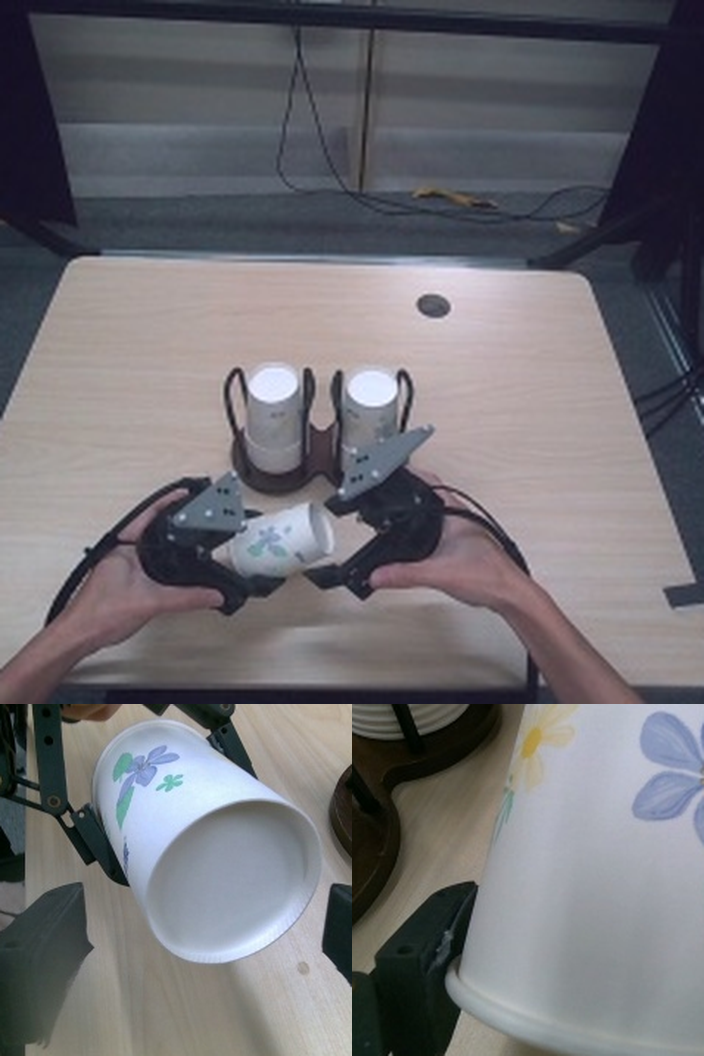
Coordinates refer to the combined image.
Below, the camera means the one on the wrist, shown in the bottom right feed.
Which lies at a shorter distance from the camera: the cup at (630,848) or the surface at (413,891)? The cup at (630,848)
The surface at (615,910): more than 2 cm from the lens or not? Yep
